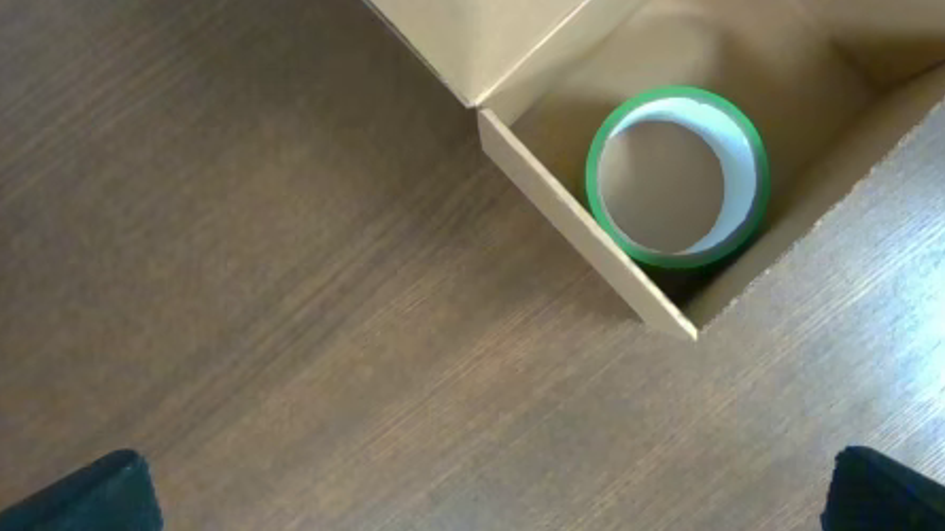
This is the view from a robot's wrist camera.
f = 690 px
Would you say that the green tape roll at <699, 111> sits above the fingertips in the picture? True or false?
True

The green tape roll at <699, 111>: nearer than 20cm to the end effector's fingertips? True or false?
False

